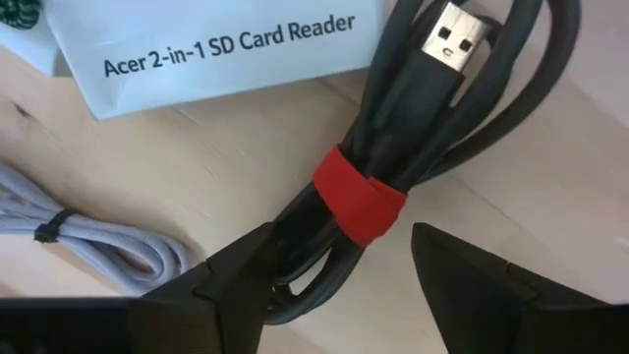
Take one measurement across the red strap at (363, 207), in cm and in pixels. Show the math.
Real size ≈ 2.7 cm
Endpoints: (314, 174), (390, 225)
Size in pixels = √((390 - 314)² + (225 - 174)²) = 92 px
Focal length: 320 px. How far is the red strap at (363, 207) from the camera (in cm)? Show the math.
Distance = focal length · real size / size in pixels = 320 · 2.7 / 92 = 9.4 cm
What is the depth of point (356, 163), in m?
0.090
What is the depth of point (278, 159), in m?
0.117
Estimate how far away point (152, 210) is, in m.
0.131
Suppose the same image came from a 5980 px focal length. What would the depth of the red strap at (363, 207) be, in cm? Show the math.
Distance = focal length · real size / size in pixels = 5980 · 2.7 / 92 = 175.5 cm
